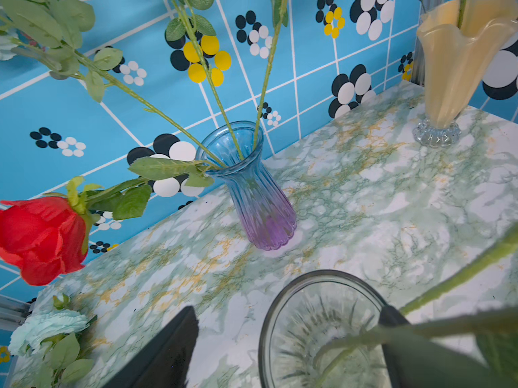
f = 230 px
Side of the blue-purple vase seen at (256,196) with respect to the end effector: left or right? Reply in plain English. To reach the blue-purple vase seen at (256,196), the hand has to go left.
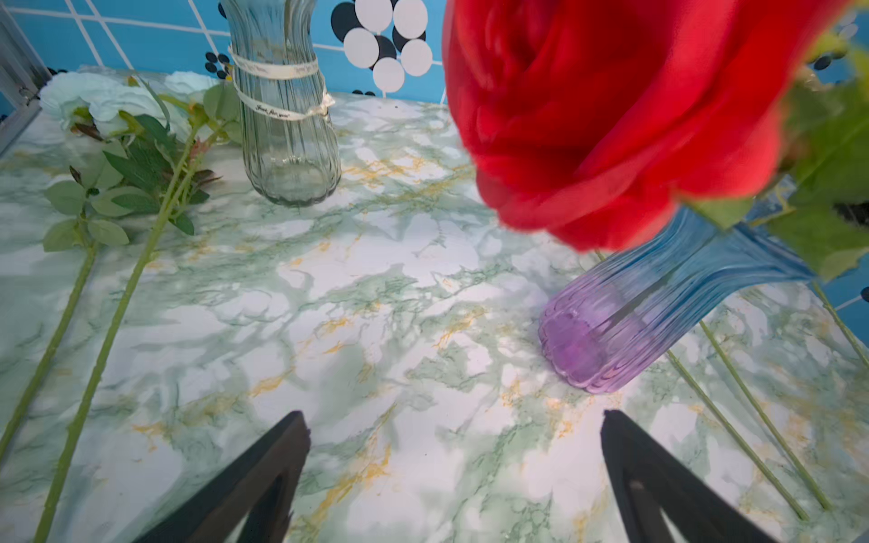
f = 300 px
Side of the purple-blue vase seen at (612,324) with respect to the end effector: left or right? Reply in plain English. To reach the purple-blue vase seen at (612,324), the hand has to go right.
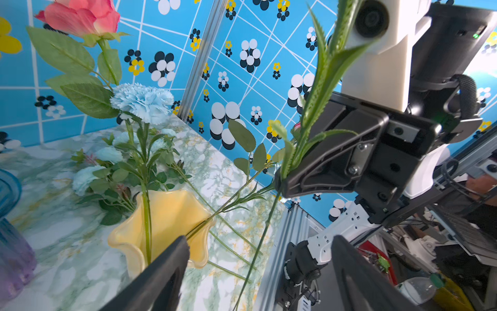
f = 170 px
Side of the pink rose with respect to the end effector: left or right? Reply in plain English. To reach the pink rose, the hand has to go left.
